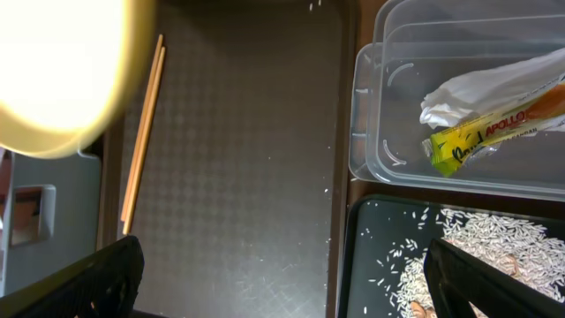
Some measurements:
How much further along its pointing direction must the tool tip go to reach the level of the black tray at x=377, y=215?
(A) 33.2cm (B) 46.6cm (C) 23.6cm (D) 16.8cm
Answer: (D) 16.8cm
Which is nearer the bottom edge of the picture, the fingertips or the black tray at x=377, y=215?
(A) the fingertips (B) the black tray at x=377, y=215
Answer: (A) the fingertips
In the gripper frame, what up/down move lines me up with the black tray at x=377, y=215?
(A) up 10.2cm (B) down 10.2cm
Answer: (B) down 10.2cm
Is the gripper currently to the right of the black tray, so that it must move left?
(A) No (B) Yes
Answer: (A) No
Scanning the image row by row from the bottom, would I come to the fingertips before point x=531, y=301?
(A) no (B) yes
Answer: (A) no
